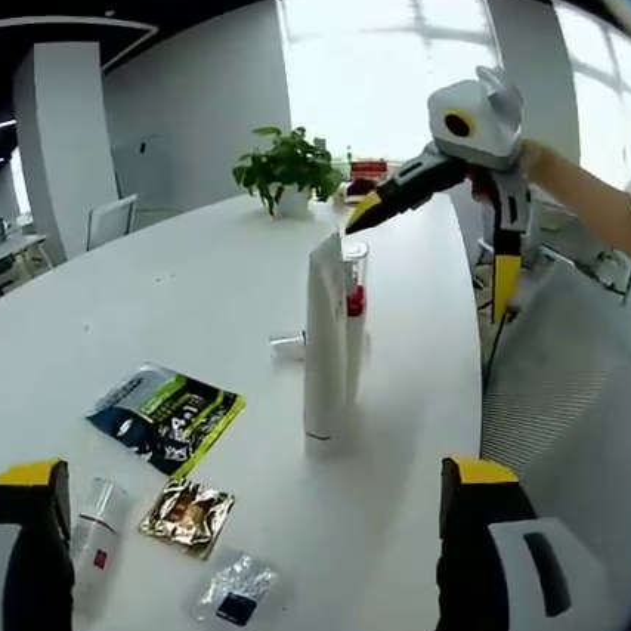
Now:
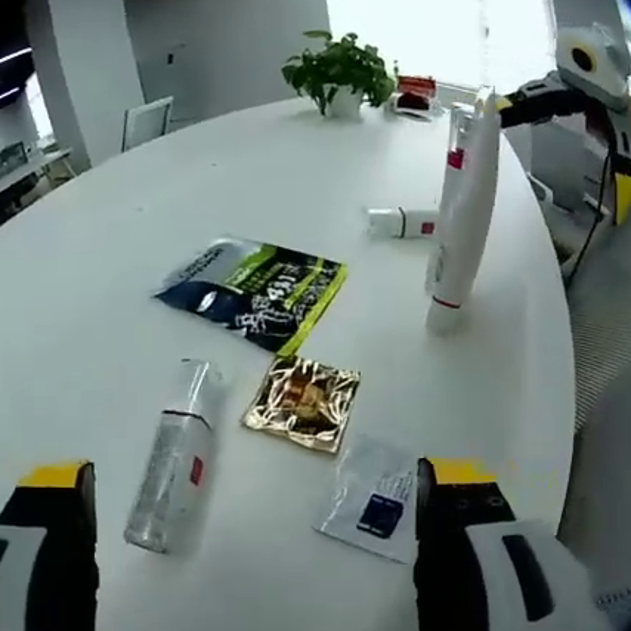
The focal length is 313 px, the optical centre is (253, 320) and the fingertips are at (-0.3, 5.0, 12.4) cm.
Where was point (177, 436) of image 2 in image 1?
[87, 534]
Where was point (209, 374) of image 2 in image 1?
[115, 490]
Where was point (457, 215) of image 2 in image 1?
[311, 355]
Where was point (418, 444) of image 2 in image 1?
[276, 559]
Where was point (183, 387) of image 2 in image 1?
[94, 500]
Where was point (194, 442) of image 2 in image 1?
[99, 540]
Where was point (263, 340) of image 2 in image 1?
[163, 464]
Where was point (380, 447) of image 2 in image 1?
[243, 556]
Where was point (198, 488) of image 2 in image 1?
[103, 572]
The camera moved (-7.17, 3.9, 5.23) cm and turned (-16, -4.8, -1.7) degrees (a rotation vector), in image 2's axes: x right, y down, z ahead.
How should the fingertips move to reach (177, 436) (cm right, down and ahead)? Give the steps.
Same point in image 1: (87, 534)
Lens distortion: too large to triangulate
Depth by eye ~ 16.3 cm
Right of the camera ~ -4.3 cm
Down from the camera ~ 6.5 cm
Offset = (right, down, depth) - fingertips = (-4.3, 6.5, 16.3) - (-0.3, 5.0, 12.4) = (-4.0, 1.5, 3.9) cm
Between the fingers? no
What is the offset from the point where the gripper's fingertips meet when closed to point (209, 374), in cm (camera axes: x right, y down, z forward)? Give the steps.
Same point in image 1: (115, 490)
Lens distortion: too large to triangulate
Depth by eye ~ 19.9 cm
Right of the camera = (x - centre x) * depth / focal length = (209 - 253) * 19.9 / 313 = -2.8 cm
Down from the camera = (y - centre y) * depth / focal length = (374 - 320) * 19.9 / 313 = 3.4 cm
Offset = (right, down, depth) - fingertips = (-2.8, 3.4, 19.9) - (-0.3, 5.0, 12.4) = (-2.5, -1.6, 7.5) cm
Between the fingers? no
